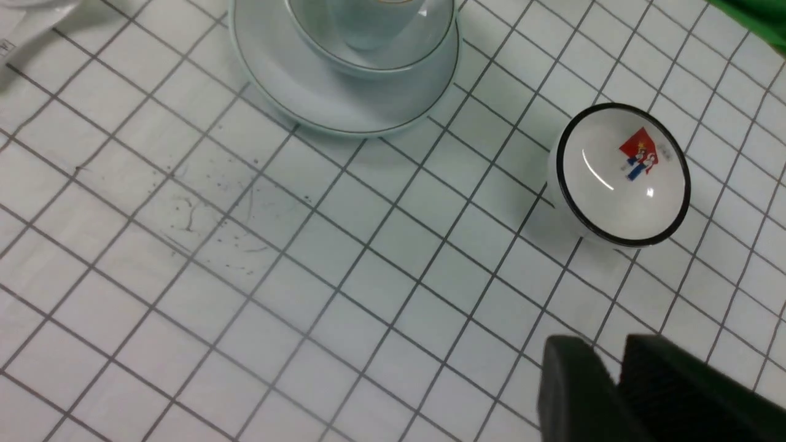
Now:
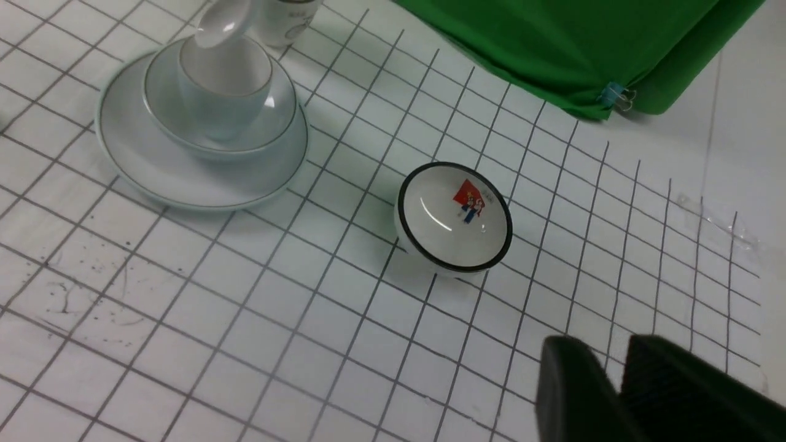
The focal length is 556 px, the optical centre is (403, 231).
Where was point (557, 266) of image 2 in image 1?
[727, 243]
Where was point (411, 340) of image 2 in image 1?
[544, 309]
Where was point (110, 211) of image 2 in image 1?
[239, 122]
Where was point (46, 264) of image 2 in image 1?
[172, 175]
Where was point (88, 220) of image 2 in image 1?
[215, 130]
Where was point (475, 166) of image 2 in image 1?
[649, 107]
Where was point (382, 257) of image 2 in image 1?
[523, 209]
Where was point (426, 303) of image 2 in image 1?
[566, 269]
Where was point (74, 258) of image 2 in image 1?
[200, 172]
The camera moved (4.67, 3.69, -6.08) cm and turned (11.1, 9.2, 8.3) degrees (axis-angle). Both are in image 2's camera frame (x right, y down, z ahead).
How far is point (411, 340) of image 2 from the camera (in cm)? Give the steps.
Match in image 1: (544, 309)
Lens distortion: small
Corrected for the turn = (544, 309) rotated by (-11.1, -9.2, -8.3) degrees = (474, 404)
Disparity in y = 404 - 340 = 64 px
Pixels from centre = 404 - 231 = 173 px
Depth = (focal length * move down - pixels from centre * move ahead) / disparity = (556 * 3.69 - 173 * (-6.08)) / 64 = (2051.64 - (-1051.84)) / 64 = 3103.48 / 64 = 48.5 cm
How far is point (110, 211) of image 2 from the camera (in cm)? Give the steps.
Match in image 1: (239, 122)
Lens distortion: small
Corrected for the turn = (239, 122) rotated by (-11.1, -9.2, -8.3) degrees = (133, 260)
Disparity in y = 260 - 211 = 49 px
Pixels from centre = 260 - 231 = 29 px
Depth = (focal length * move down - pixels from centre * move ahead) / disparity = (556 * 3.69 - 29 * (-6.08)) / 49 = (2051.64 - (-176.32)) / 49 = 2227.96 / 49 = 45.5 cm
